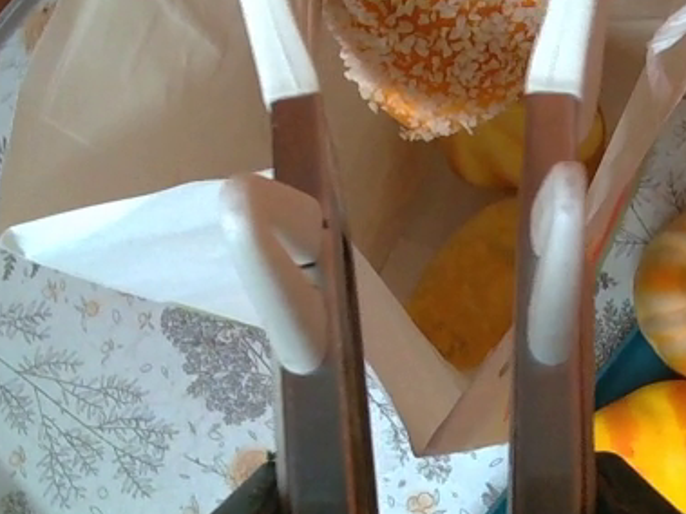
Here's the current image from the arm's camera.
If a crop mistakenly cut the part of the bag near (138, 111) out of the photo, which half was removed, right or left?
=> left
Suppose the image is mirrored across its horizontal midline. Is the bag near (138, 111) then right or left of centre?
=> left
